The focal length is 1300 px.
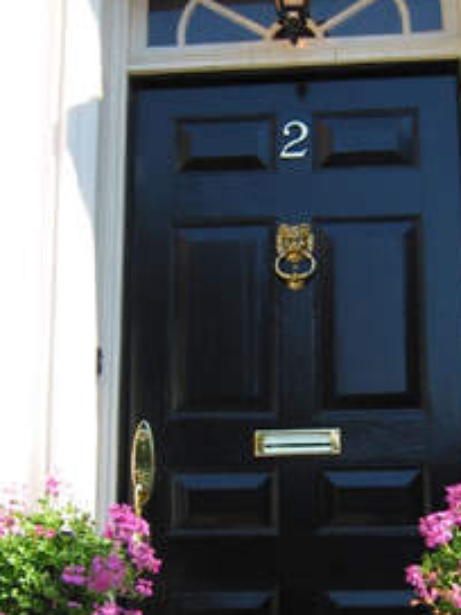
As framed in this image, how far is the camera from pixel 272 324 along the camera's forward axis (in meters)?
4.51

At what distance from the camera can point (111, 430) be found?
4.36 metres

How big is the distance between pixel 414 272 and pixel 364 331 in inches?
10.8

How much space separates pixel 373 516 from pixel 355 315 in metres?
0.70

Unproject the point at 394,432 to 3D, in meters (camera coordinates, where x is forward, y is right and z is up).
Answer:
(4.34, 0.55, -0.42)

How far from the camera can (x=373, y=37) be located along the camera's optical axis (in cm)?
478

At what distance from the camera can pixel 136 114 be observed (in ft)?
15.9

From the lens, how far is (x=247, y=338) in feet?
14.8

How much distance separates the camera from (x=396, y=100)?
4.73 meters

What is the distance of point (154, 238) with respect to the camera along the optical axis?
4.65m

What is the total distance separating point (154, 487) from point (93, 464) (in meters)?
0.25

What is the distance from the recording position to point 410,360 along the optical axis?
443 cm

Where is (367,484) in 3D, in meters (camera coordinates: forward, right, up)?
(4.29, 0.45, -0.59)

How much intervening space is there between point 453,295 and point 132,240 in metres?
1.14

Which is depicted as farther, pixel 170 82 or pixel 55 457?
pixel 170 82

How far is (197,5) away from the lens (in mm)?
4957

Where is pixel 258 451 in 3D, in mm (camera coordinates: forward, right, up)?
(4351, 95, -482)

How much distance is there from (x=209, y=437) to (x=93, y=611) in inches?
44.5

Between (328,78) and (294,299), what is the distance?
86 centimetres
